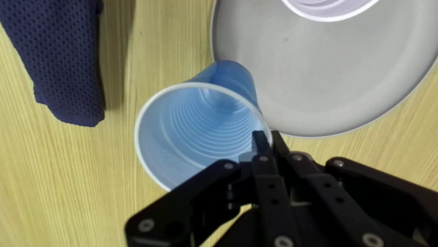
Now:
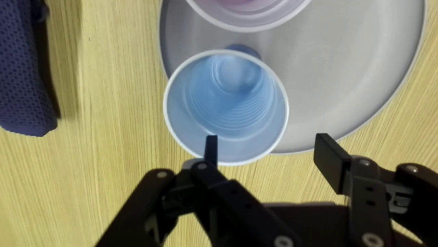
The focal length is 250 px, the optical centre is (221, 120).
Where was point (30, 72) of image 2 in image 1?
[90, 65]
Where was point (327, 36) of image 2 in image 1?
[364, 28]
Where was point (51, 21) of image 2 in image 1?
[104, 16]
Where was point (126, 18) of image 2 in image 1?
[178, 12]
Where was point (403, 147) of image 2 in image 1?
[426, 129]
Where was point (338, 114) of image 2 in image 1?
[370, 100]
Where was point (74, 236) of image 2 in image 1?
[108, 225]
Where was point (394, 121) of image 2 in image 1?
[419, 105]
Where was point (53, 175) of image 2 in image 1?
[93, 165]
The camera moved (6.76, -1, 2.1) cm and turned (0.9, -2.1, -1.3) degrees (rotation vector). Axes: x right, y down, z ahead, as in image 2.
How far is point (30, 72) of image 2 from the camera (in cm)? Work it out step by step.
Match in image 1: (90, 65)
Lens distortion: small
Without the rotation = (90, 65) rotated by (-0.9, 2.1, 1.3) degrees = (103, 67)
Shift in x = 103 - 30 = 73 px
Pixels from centre = 103 - 221 = -118 px
Depth = (focal length * move right - pixels from centre * move ahead) / shift = (250 * 6.76 - (-118) * 2.1) / 73 = (1690 - (-247.8)) / 73 = 1937.8 / 73 = 26.5 cm
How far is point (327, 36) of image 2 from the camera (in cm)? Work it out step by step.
Match in image 1: (364, 28)
Lens distortion: small
Without the rotation = (364, 28) rotated by (-0.9, 2.1, 1.3) degrees = (378, 34)
Shift in x = 378 - 327 = 51 px
Pixels from centre = 378 - 221 = 157 px
Depth = (focal length * move right - pixels from centre * move ahead) / shift = (250 * 6.76 - 157 * 2.1) / 51 = (1690 - 329.7) / 51 = 1360.3 / 51 = 26.7 cm
